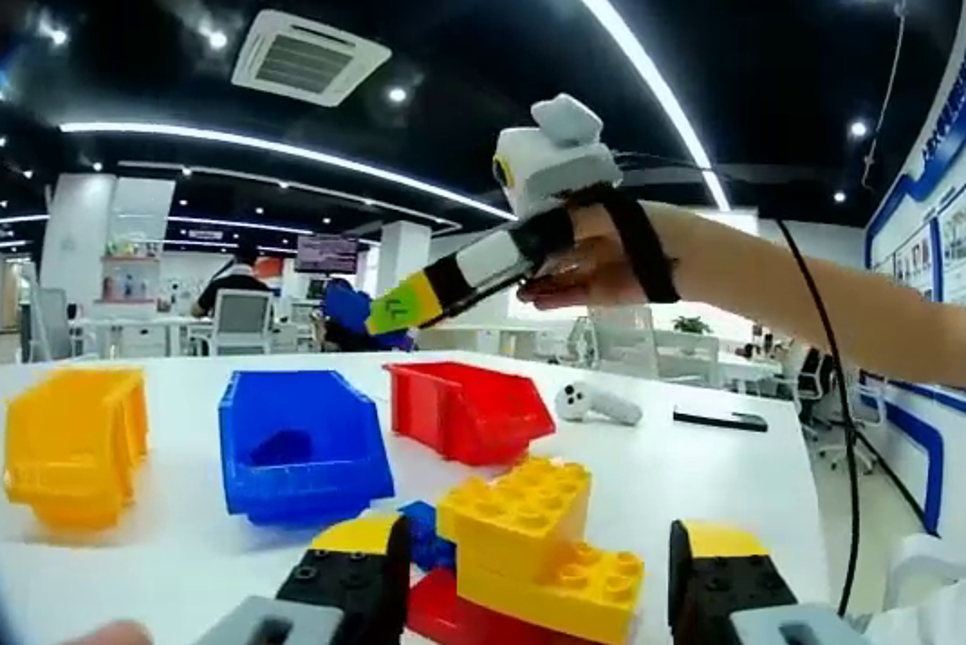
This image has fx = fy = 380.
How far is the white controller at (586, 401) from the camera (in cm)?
56.8
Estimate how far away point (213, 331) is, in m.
1.892
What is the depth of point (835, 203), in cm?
307.9
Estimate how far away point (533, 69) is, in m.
2.241
